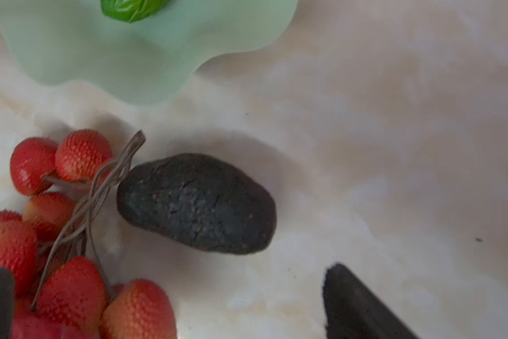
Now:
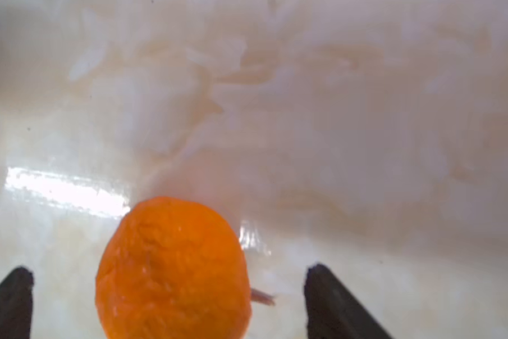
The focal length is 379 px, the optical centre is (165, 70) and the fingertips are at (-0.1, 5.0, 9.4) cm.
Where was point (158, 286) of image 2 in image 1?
out of view
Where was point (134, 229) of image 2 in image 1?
out of view
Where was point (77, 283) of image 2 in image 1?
out of view
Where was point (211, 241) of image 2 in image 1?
out of view
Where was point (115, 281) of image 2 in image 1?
out of view
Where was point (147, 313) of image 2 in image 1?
out of view
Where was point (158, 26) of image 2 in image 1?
[295, 295]
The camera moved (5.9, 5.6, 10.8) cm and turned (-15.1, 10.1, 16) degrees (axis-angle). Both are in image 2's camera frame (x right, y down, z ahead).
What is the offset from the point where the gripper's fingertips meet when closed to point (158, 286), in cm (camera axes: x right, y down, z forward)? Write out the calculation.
Same point in image 1: out of view, so can't triangulate
Depth by eye ≈ 10.8 cm
Right of the camera ≈ -0.2 cm
Down from the camera ≈ 5.8 cm
Offset = (right, down, depth) − fingertips = (-0.2, 5.8, 10.8) − (-0.1, 5.0, 9.4) = (-0.1, 0.8, 1.4) cm
Would closing now pinch that exact spot? maybe
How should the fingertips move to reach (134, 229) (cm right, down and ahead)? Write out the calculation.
Same point in image 1: out of view, so can't triangulate
Depth by eye ≈ 12.1 cm
Right of the camera ≈ -1.0 cm
Down from the camera ≈ 4.7 cm
Offset = (right, down, depth) − fingertips = (-1.0, 4.7, 12.1) − (-0.1, 5.0, 9.4) = (-0.9, -0.3, 2.7) cm
Would closing now pinch that exact spot? no
